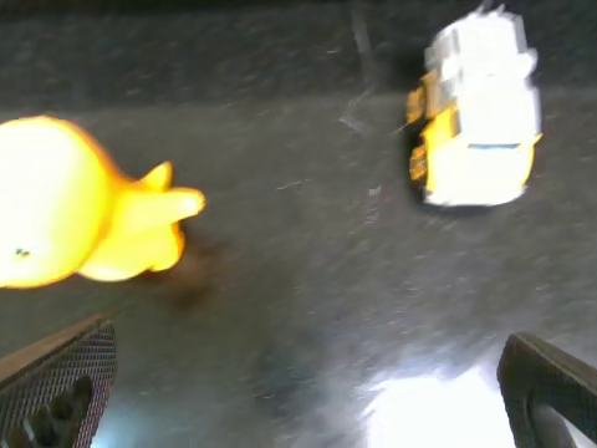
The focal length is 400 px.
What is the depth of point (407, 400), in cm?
23.7
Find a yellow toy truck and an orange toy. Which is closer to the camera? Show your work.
Yellow toy truck: pixel (473, 113), depth ~ 21.8 cm
Orange toy: pixel (41, 215), depth ~ 15.3 cm
Depths: 15.3 < 21.8
Closer: orange toy
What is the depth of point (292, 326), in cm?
25.4
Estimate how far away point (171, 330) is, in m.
0.261
